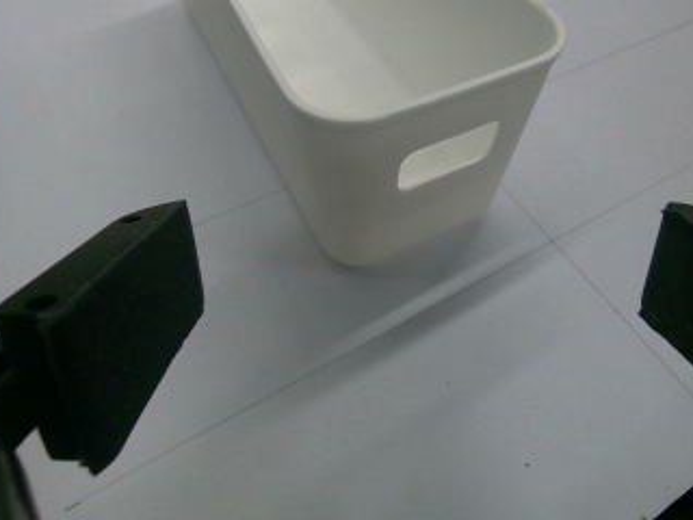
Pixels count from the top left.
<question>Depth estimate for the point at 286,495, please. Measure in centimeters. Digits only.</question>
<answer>16.4</answer>
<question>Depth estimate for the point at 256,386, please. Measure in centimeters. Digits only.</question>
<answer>18.5</answer>
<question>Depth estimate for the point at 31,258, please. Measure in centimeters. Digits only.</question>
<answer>22.2</answer>
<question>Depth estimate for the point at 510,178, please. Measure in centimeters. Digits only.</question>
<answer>23.6</answer>
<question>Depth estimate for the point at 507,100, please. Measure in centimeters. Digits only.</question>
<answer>14.9</answer>
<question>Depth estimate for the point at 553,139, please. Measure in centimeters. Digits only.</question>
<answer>24.9</answer>
